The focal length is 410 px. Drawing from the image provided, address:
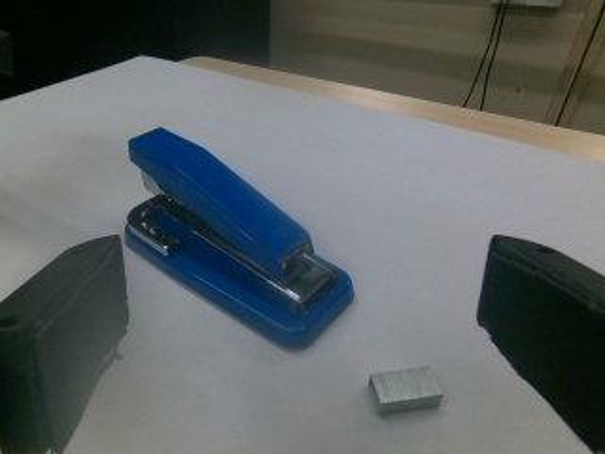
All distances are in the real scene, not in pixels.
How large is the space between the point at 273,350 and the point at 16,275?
151mm

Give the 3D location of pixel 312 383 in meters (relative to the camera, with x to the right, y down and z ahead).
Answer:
(0.004, 0.062, 0.165)

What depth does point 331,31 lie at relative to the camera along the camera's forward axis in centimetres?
145.9

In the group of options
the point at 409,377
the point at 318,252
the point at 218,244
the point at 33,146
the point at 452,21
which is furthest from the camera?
the point at 452,21

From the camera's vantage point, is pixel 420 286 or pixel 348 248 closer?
pixel 420 286

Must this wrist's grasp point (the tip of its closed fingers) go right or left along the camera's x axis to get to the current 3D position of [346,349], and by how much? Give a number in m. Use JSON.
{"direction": "right", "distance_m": 0.020}

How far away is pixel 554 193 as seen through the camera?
0.276 metres

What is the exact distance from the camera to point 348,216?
256mm

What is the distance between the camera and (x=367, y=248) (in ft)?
0.762

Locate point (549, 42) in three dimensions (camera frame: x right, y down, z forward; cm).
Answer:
(69.5, -52.4, 122.9)

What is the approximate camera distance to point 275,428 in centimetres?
15.1

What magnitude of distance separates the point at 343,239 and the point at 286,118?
180mm

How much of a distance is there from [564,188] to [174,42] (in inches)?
40.15

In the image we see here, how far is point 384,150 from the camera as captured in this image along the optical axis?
325 millimetres

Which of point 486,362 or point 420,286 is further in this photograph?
point 420,286

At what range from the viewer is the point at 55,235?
0.239 meters

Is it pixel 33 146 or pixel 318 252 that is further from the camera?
pixel 33 146

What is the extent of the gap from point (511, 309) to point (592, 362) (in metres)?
0.016

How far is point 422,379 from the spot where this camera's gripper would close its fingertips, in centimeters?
8.6

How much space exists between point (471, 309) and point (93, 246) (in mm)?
174

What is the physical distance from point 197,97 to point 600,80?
1.264 metres

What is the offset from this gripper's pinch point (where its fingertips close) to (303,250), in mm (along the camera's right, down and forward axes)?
(2, 4, 73)

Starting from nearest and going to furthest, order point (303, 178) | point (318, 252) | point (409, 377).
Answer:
point (409, 377), point (318, 252), point (303, 178)

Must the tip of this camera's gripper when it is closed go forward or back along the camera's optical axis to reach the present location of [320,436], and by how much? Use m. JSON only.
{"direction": "forward", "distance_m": 0.036}

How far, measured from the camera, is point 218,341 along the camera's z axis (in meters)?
0.180

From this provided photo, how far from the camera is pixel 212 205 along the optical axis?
0.187m

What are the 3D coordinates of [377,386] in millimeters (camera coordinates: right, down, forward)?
(28, 61, 159)
